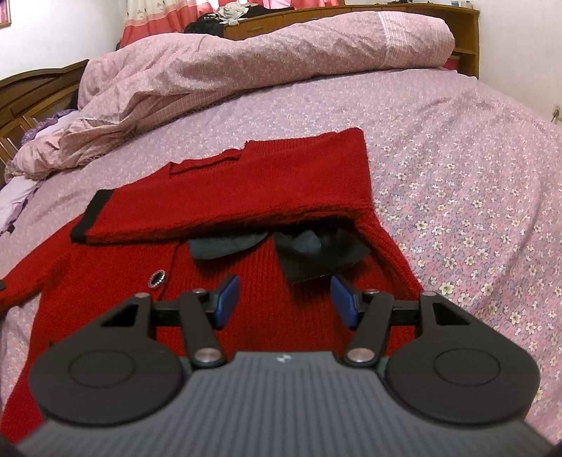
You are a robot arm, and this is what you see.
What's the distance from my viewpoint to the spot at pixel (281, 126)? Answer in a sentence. It's about 17.7 inches away.
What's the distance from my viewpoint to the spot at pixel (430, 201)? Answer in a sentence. It's about 9.1 inches away.
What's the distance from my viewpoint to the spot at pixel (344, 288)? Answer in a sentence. It's about 4.3 inches away.
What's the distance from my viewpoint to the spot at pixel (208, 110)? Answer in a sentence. It's about 25.2 inches away.
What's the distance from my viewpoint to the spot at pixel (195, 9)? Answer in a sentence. It's about 75.1 inches away.
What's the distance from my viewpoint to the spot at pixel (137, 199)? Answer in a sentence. It's about 12.7 inches away.
